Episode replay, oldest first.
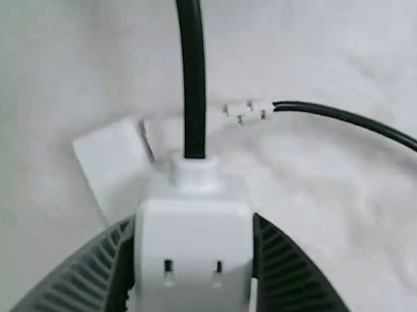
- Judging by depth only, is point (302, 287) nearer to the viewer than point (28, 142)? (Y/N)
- Y
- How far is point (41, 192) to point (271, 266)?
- 9.4 cm
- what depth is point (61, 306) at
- 8.8 cm
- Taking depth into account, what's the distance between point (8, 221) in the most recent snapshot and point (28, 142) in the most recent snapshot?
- 3.4 cm
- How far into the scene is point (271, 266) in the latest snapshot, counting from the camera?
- 10.4 cm
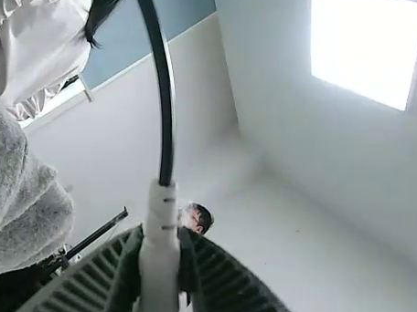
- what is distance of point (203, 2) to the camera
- 323.1 cm
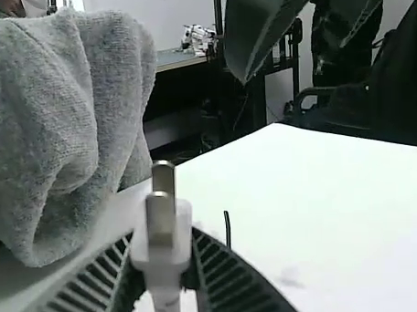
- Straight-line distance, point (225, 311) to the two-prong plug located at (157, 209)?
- 3.1 cm
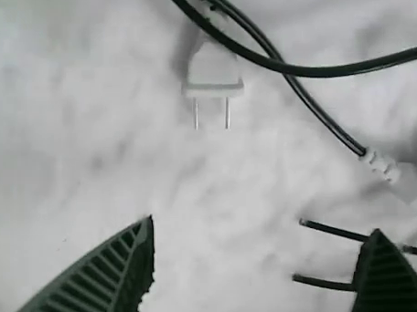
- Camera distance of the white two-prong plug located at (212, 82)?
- 15.2 cm
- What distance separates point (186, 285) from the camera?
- 22.0 cm
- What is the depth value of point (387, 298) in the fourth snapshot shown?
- 9.5 cm
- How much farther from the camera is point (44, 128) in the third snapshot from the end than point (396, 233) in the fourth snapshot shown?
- 280.3 cm
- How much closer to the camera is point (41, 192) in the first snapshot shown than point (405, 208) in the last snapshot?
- 4.0 cm
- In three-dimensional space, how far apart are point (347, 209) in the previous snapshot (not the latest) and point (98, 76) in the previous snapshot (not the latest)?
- 29.5 cm
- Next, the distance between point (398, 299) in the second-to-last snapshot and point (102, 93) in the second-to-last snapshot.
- 33.3 cm
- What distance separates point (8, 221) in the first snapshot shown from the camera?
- 15.7 cm
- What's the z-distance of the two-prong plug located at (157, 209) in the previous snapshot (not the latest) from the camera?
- 11.2 cm
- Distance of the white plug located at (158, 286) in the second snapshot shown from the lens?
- 11.4 cm
